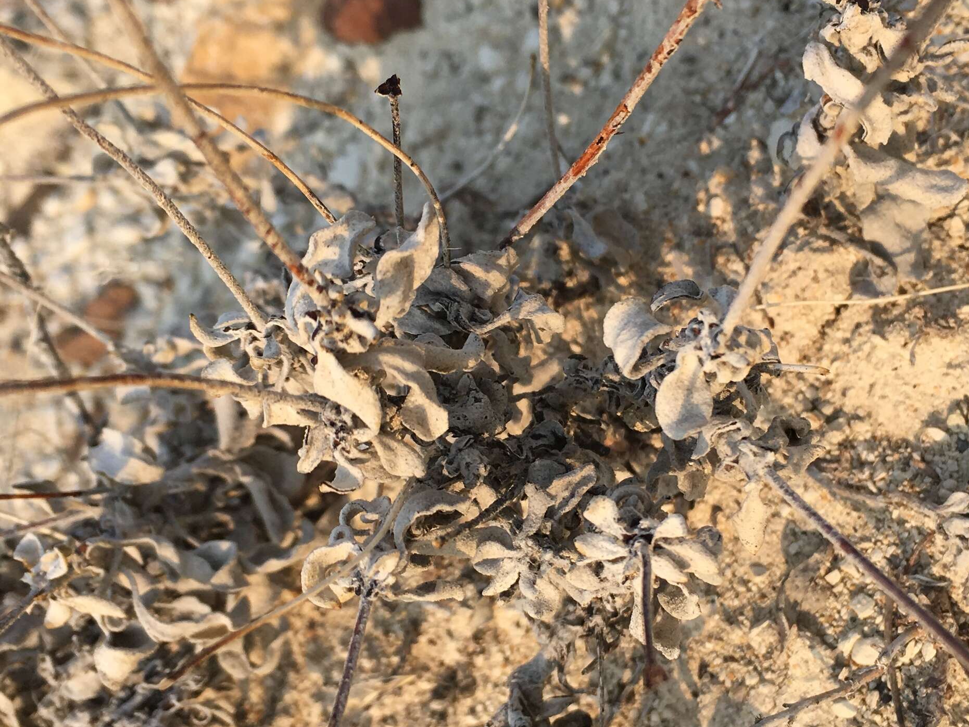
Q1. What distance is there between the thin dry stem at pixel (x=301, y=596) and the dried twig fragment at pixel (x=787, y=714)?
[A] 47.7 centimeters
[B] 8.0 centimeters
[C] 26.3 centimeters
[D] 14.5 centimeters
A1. B

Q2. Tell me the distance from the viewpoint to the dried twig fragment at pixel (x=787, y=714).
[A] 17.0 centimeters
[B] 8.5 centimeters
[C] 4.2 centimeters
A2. A

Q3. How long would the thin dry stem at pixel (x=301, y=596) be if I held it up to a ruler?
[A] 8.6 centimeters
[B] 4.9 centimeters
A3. B

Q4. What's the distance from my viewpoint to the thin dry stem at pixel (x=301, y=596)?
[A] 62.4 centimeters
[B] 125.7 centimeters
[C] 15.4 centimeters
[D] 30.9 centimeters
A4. C

